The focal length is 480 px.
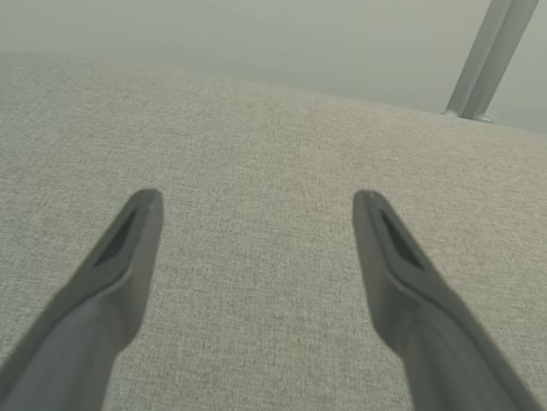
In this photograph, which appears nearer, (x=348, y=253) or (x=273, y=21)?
(x=348, y=253)

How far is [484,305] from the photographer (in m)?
0.27

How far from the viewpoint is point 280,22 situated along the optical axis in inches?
28.91

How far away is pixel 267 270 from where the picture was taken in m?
0.26

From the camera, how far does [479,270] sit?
0.29 meters

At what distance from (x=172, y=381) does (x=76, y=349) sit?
14.9 cm

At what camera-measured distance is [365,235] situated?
9.5cm

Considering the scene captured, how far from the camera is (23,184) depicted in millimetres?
283

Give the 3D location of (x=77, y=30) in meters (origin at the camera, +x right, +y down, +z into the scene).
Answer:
(-0.320, -0.287, 0.742)

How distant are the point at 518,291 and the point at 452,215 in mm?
66

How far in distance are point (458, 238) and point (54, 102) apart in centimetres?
31.8

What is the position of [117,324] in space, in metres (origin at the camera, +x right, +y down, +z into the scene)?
(-0.026, 0.020, 0.079)

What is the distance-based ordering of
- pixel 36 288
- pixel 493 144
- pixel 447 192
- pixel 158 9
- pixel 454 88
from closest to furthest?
pixel 36 288 < pixel 447 192 < pixel 493 144 < pixel 158 9 < pixel 454 88

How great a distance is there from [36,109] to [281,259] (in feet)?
0.76

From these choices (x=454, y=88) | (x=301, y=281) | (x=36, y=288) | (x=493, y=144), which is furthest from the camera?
(x=454, y=88)

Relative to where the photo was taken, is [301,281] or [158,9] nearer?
[301,281]

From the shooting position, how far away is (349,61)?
30.38 inches

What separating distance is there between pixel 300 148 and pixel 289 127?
36 mm

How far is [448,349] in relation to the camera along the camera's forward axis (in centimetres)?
7.1

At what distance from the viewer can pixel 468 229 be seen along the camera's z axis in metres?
0.32

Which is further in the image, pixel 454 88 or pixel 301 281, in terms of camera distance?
pixel 454 88

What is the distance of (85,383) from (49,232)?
0.690ft

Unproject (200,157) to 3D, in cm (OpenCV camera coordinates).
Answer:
(-5.1, -3.5, 33.4)
